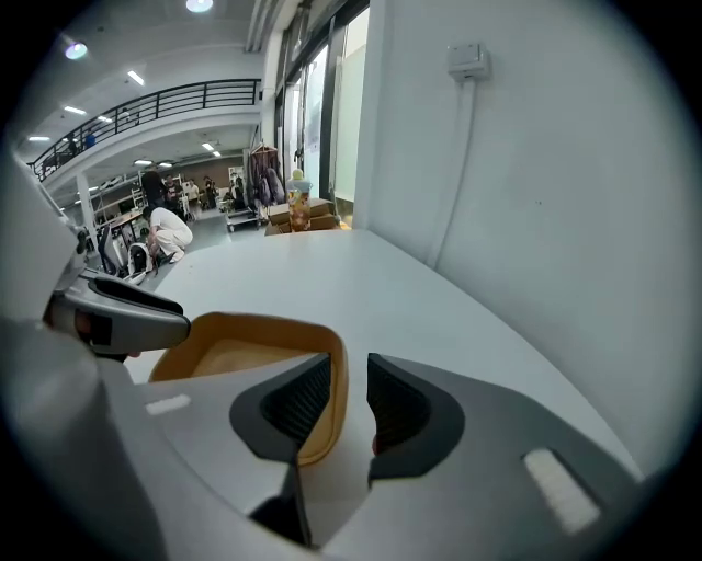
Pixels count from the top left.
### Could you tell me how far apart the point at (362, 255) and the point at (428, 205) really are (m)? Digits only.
0.21

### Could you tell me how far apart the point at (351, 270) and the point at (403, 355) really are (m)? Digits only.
0.20

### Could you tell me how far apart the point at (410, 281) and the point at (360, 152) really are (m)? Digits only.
0.48

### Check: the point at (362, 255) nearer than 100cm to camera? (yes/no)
yes

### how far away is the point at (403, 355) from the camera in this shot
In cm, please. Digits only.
18

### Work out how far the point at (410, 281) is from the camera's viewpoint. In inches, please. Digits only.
13

